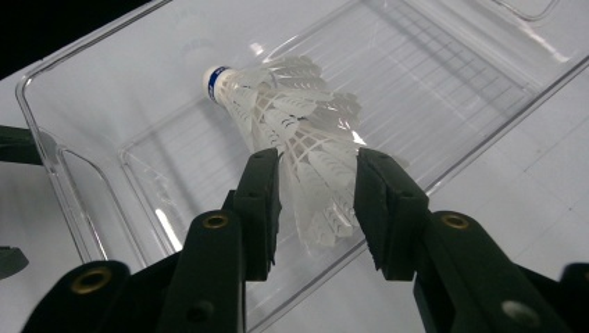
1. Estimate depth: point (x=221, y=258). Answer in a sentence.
It's about 6.1cm away.
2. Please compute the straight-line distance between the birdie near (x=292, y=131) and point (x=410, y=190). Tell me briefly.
Approximately 6.7cm.
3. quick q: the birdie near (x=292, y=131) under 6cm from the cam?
No
